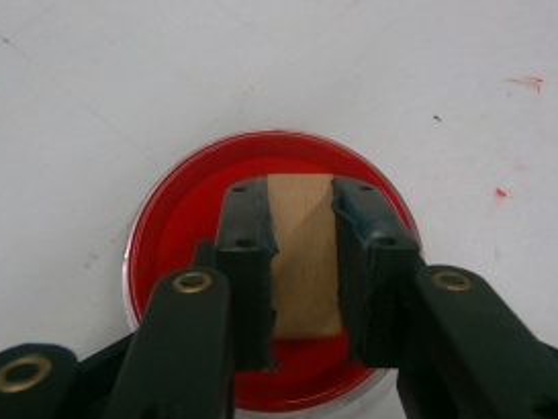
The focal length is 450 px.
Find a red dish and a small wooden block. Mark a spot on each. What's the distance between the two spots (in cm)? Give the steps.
Red dish: pixel (315, 377), depth ~ 11.0 cm
Small wooden block: pixel (303, 272), depth ~ 9.9 cm
Difference across the image ~ 2.7 cm
Depth difference = 11.0 - 9.9 = 1.1 cm
Distance = sqrt(difference across the image**2 + depth difference**2) = sqrt(2.7**2 + 1.1**2) = 2.9 cm
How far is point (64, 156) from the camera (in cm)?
14.2
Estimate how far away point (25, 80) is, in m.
0.151
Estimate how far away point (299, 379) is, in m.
0.110
